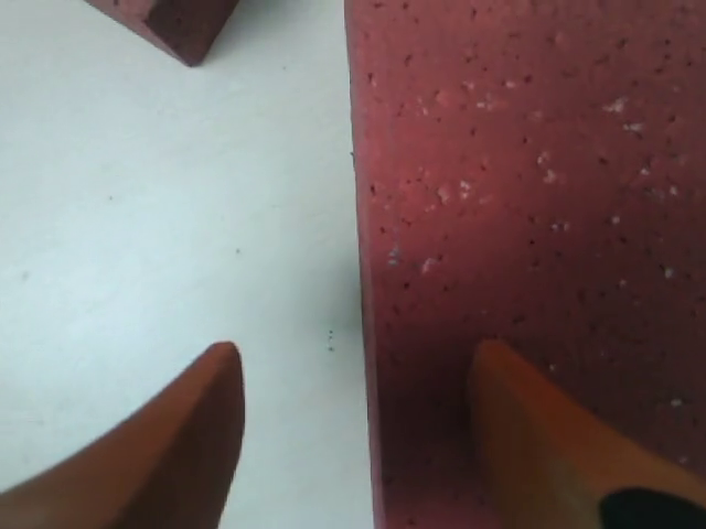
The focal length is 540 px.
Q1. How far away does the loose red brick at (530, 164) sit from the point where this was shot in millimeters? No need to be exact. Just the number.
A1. 119

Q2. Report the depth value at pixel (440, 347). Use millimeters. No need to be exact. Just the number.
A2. 122

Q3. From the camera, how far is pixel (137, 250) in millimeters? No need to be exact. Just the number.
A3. 167

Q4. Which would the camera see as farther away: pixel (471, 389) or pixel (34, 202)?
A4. pixel (34, 202)

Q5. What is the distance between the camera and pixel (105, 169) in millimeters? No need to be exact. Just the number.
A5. 165

